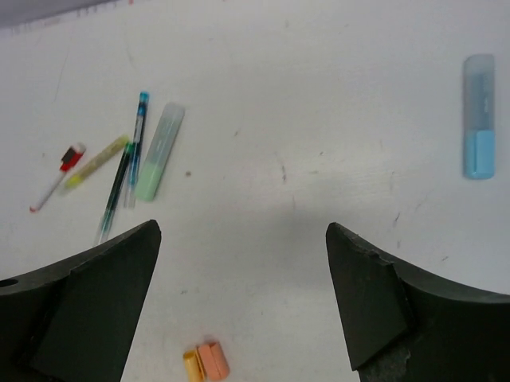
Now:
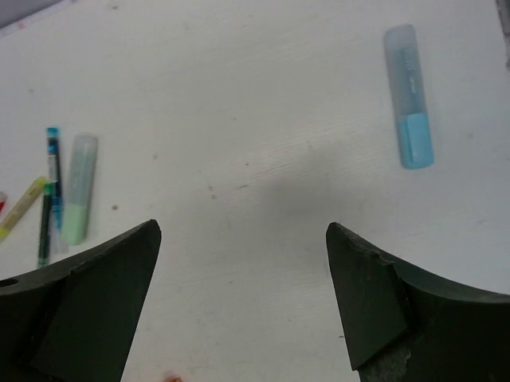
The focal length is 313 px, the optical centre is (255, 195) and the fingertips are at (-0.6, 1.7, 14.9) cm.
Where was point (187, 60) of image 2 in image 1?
[282, 53]
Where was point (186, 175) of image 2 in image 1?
[262, 154]
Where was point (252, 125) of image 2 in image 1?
[330, 120]
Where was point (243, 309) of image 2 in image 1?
[292, 284]
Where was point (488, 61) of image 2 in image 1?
out of view
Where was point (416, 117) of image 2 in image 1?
[485, 133]
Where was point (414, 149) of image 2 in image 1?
[479, 161]
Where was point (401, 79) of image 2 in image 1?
[476, 100]
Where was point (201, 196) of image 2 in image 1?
[272, 176]
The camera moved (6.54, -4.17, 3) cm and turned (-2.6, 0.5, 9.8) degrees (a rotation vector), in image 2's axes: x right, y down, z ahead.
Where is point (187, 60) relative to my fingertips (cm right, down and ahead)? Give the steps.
Match in image 1: (282, 53)
Lens distortion: small
Corrected for the turn = (282, 53) rotated by (2.6, -0.5, -9.8) degrees = (254, 33)
Parallax in x = 254 − 187 = 67 px
Pixels from centre = 254 − 255 = -1 px
Depth = (focal length × move right − pixels from centre × move ahead) ÷ parallax = (313 × 6.54 − (-1) × 3) ÷ 67 = (2047.02 − (-3)) ÷ 67 = 2050.02 ÷ 67 = 30.6 cm
Right of the camera ≈ -6.7 cm
Down from the camera ≈ -13.4 cm
From the fingertips = (right, down, depth) − fingertips = (-6.7, -13.4, 30.6) − (-0.6, 1.7, 14.9) = (-6.1, -15.1, 15.7) cm
If I closed now, would that point be between the fingertips? no
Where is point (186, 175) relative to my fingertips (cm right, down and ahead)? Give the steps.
Match in image 1: (262, 154)
Lens distortion: small
Corrected for the turn = (262, 154) rotated by (2.6, -0.5, -9.8) degrees = (251, 139)
Parallax in x = 251 − 186 = 65 px
Pixels from centre = 251 − 255 = -4 px
Depth = (focal length × move right − pixels from centre × move ahead) ÷ parallax = (313 × 6.54 − (-4) × 3) ÷ 65 = (2047.02 − (-12)) ÷ 65 = 2059.02 ÷ 65 = 31.7 cm
Right of the camera = (x − centre x) × depth ÷ focal length = (186 − 255) × 31.7 ÷ 313 = -7.0 cm
Down from the camera = (y − centre y) × depth ÷ focal length = (175 − 195) × 31.7 ÷ 313 = -2.0 cm
From the fingertips = (right, down, depth) − fingertips = (-7.0, -2.0, 31.7) − (-0.6, 1.7, 14.9) = (-6.4, -3.7, 16.8) cm
If I closed now, would that point be between the fingertips? no
